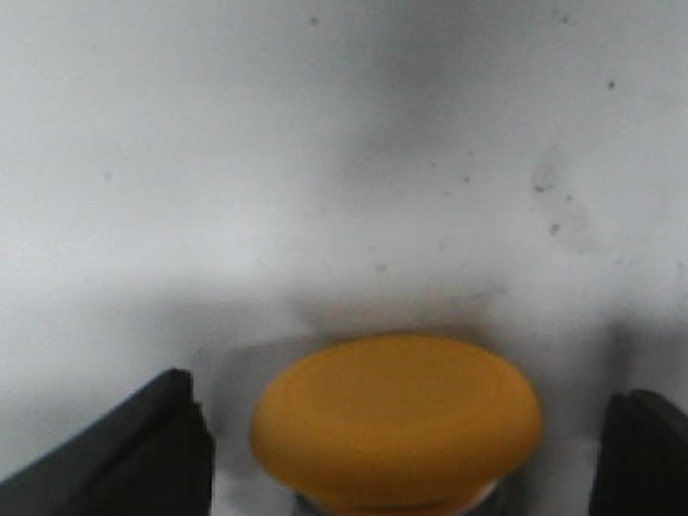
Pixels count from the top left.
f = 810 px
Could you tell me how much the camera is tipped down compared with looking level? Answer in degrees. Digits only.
78
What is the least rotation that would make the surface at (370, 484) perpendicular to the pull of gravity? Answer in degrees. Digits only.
27
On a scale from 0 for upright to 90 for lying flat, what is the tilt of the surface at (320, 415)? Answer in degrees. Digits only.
14
